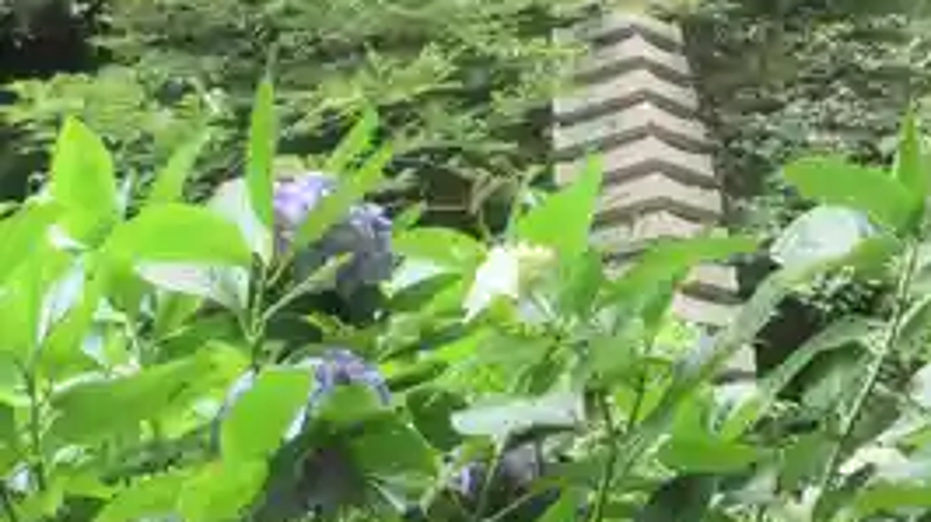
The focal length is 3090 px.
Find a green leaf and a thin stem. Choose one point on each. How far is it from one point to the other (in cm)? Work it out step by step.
Green leaf: at (127, 401), depth ≈ 187.7 cm
Thin stem: at (831, 478), depth ≈ 209.9 cm
Gap in the image plane ≈ 44.3 cm
Depth gap = 209.9 - 187.7 = 22.2 cm
Distance = √(gap in the image plane² + depth gap²) = √(44.3² + 22.2²) = 49.6 cm
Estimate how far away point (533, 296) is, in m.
2.056
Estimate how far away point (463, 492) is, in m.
2.131
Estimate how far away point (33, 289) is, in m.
1.888
